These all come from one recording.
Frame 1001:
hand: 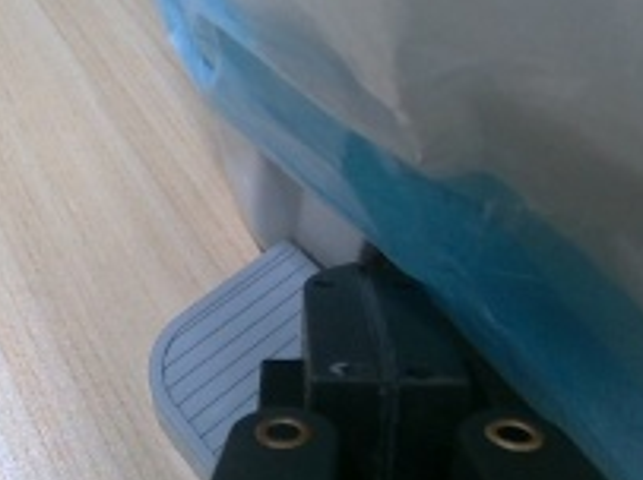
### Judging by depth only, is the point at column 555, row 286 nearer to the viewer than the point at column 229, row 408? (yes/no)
yes

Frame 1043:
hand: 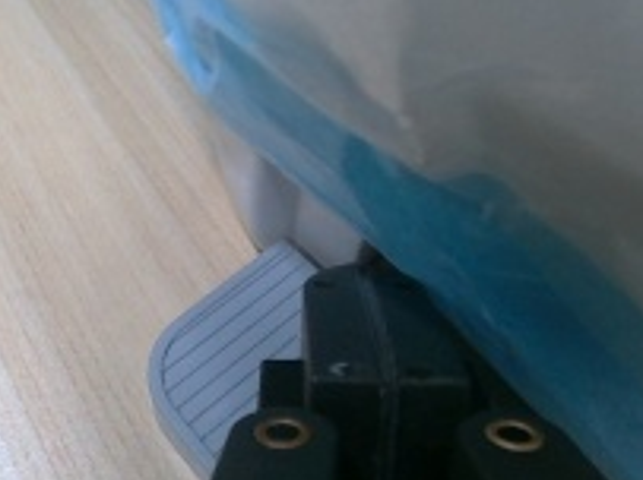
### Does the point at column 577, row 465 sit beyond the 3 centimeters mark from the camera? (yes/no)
yes

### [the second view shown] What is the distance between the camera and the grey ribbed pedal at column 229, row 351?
11.3 centimeters

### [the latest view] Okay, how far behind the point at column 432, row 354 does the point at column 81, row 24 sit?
8.7 centimeters

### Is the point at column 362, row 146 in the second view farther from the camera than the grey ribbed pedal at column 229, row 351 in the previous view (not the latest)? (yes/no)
no

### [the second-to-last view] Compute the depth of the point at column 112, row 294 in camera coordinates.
12.5 centimeters

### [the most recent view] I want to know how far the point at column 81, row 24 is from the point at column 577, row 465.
14.9 centimeters

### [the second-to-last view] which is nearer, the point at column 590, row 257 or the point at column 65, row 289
the point at column 590, row 257

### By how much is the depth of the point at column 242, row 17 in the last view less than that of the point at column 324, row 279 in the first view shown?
2.7 centimeters

